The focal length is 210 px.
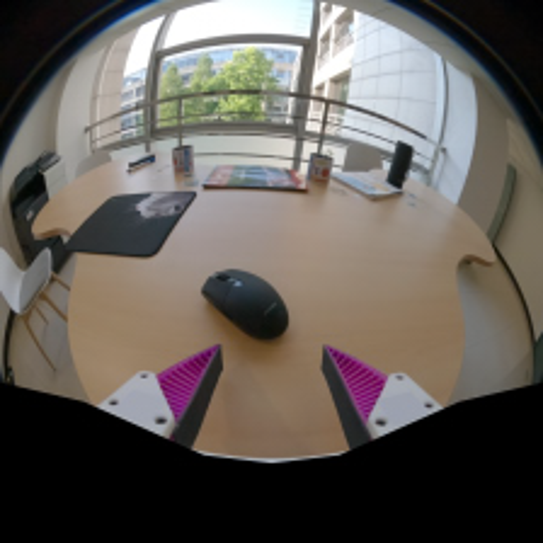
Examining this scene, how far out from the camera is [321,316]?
0.25m

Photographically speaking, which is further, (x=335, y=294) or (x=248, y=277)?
(x=335, y=294)

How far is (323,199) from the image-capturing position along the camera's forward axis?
50.3 cm

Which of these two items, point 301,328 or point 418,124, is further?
point 418,124

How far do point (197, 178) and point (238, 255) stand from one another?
0.38 meters

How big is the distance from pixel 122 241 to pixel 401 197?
0.85 meters

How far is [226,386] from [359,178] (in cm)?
76.8

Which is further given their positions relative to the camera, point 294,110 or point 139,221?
point 294,110

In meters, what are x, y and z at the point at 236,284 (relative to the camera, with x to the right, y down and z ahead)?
(-0.039, 0.015, 0.231)

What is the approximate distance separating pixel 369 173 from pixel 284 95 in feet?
3.94

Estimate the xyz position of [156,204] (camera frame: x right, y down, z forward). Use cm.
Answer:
(-26.7, -15.3, 42.2)

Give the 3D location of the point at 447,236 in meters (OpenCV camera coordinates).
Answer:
(0.553, -0.109, 0.486)

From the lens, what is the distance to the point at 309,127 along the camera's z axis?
5.096 feet

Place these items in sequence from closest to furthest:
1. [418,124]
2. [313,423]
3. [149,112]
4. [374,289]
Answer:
1. [313,423]
2. [374,289]
3. [149,112]
4. [418,124]

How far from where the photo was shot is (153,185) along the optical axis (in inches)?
20.36

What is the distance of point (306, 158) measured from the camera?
1.77 metres

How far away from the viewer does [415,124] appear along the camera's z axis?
1692 mm

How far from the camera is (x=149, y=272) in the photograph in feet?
0.90

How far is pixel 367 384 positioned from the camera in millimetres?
95

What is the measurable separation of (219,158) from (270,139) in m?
0.51

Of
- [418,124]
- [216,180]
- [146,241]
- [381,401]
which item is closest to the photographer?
[381,401]

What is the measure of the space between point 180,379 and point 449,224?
0.90 meters

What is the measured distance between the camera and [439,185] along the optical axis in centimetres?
158.3
